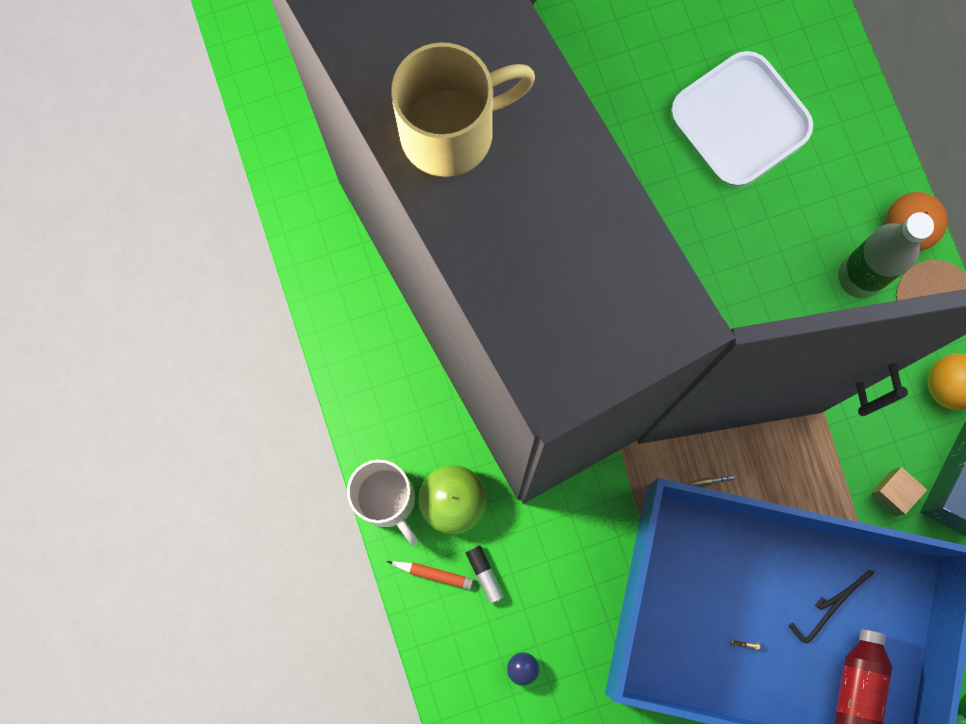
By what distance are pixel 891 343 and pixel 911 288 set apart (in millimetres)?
582

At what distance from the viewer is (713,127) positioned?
66.22 inches

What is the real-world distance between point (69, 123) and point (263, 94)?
982 mm

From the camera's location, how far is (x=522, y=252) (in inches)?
38.59

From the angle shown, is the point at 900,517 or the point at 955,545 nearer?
the point at 955,545

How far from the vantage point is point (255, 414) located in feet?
7.911

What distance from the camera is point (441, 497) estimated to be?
1.524 m

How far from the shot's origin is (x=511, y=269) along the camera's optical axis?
978mm

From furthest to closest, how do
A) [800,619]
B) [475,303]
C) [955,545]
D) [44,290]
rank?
1. [44,290]
2. [800,619]
3. [955,545]
4. [475,303]

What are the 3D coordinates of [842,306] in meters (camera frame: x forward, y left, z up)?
(1.641, -0.465, 0.071)

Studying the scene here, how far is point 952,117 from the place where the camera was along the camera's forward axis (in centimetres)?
189.9

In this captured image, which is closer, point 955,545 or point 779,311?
point 955,545

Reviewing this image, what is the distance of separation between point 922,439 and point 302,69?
0.906 m

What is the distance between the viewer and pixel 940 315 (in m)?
0.989

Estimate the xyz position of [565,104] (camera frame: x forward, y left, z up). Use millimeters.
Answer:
(1002, -65, 203)

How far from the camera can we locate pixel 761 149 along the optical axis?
1.676m

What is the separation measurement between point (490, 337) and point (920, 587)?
33.91 inches
